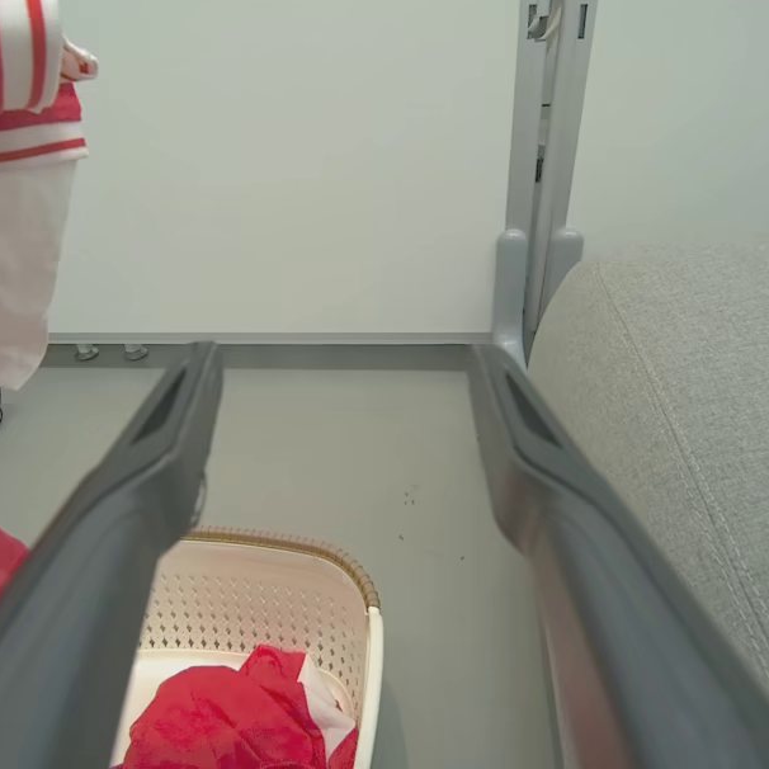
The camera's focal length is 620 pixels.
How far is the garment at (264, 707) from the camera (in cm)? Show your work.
True size ≈ 15.9 cm
Edge pixels: (147, 707), (339, 707)
Size in pixels = 339 - 147 = 192 px
Depth = focal length × true size / size in pixels = 620 × 15.9 / 192 = 51.3 cm
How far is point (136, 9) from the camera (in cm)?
73.2
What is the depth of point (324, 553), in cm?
49.7
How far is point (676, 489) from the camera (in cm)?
31.3
